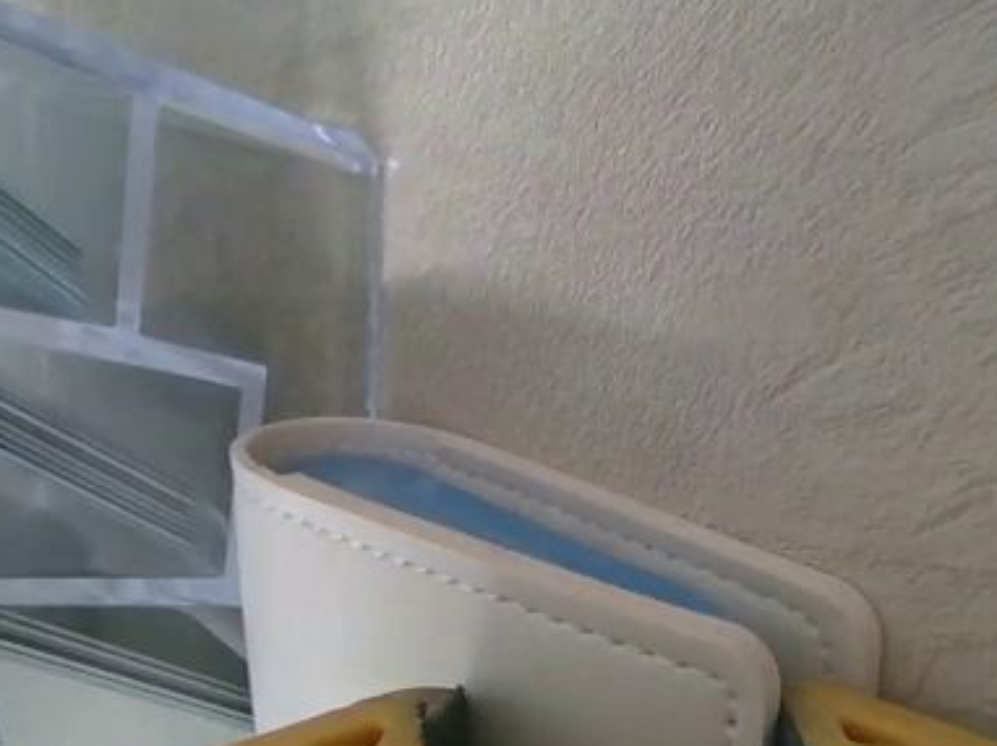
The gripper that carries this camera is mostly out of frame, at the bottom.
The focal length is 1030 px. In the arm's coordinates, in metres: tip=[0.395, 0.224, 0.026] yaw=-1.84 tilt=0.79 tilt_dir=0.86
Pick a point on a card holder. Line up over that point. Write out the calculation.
Card holder: at (536, 601)
Where the gripper would land: (614, 729)
Gap right in the picture ≈ -0.001 m
Gap up in the picture ≈ 0.014 m
Picture right, in the arm's axes = (cos(yaw), sin(yaw)) = (cos(-1.84), sin(-1.84)) = (-0.266, -0.964)
Picture up, in the arm's axes = (-sin(yaw), cos(yaw)) = (0.964, -0.266)
Move = gap right × picture right + gap up × picture up = -0.001 × (-0.266, -0.964) + 0.014 × (0.964, -0.266) = (0.014, -0.003) m
Goal = tip + move = (0.395, 0.224) + (0.014, -0.003) = (0.409, 0.221) m
Distance to move = √(0.014² + (-0.003)²) = 0.014 m
Lined up already (within 0.02 m)? 0.014 < 0.02, so yes
